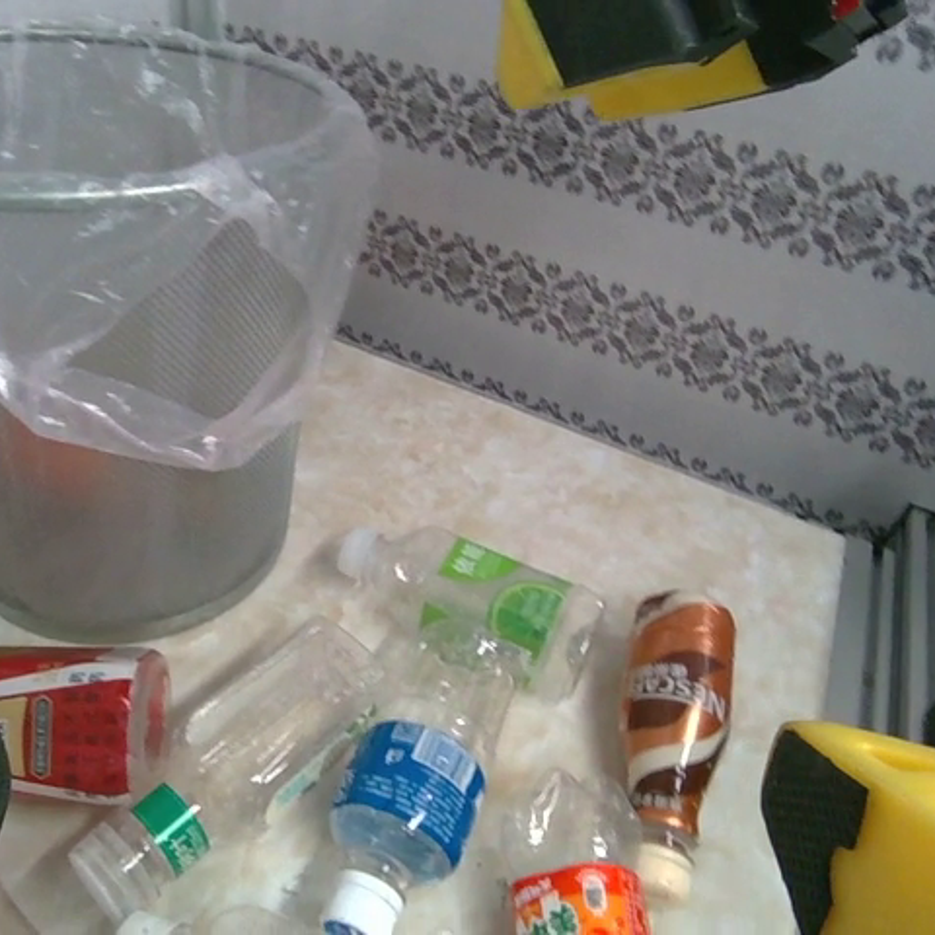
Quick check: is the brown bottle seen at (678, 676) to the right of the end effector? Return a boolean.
true

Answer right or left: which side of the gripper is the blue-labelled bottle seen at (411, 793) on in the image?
right

